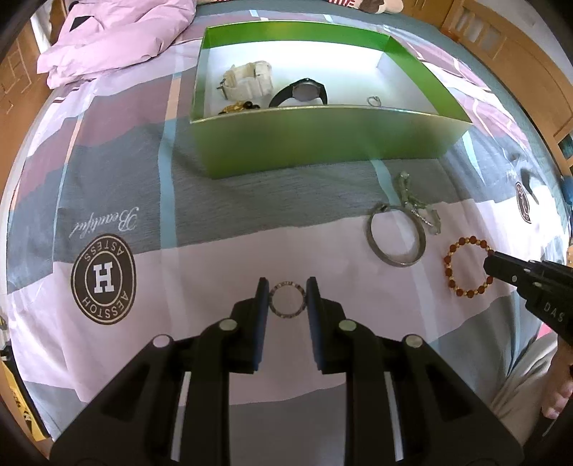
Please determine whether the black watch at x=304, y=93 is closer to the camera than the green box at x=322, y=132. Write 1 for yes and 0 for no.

0

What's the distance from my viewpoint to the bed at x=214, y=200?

Estimated at 177 mm.

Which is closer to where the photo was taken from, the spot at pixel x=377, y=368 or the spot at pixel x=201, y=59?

The closer one is the spot at pixel x=377, y=368.

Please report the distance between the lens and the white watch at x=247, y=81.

I'd estimate 189 mm.

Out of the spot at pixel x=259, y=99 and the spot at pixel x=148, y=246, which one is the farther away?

The spot at pixel x=259, y=99 is more distant.

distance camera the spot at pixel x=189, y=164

About 187 mm.

